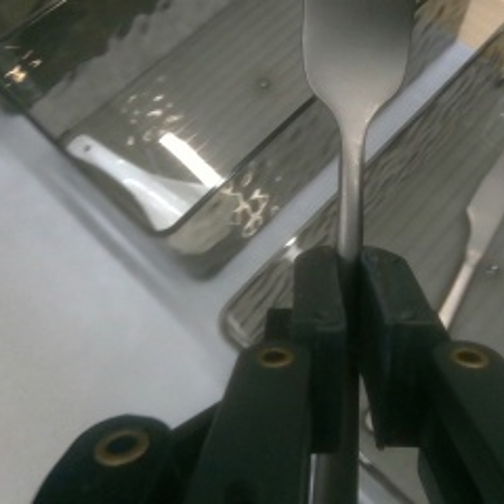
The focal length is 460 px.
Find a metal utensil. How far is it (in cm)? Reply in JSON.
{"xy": [494, 196], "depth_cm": 28.1}
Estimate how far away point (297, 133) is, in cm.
22.9
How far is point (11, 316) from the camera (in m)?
0.266
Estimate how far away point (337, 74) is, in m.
0.085
